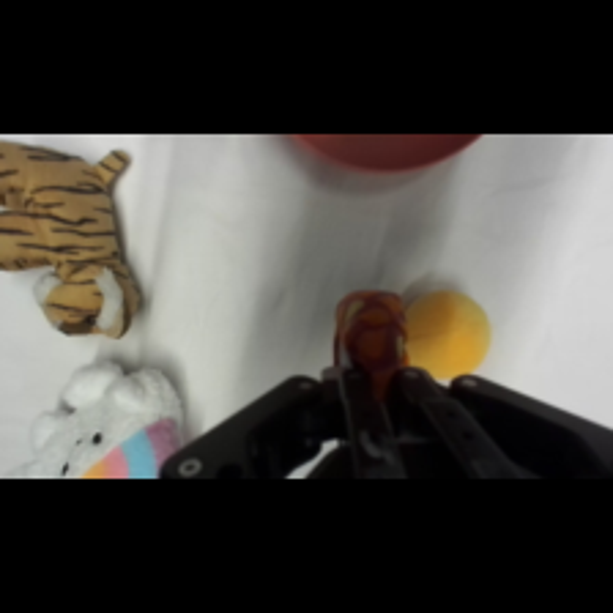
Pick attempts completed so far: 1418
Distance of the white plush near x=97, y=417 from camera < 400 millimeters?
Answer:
Yep
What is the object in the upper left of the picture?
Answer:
It is a plush toy tiger with dark stripes.
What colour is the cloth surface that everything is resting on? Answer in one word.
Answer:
White
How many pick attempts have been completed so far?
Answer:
So far, 1418 pick attempts have been completed.
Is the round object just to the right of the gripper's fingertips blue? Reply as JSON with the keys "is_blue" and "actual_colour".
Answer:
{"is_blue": false, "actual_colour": "yellow-orange"}
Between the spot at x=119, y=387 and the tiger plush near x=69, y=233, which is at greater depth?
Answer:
The spot at x=119, y=387
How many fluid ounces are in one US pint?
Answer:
16 US fluid ounces
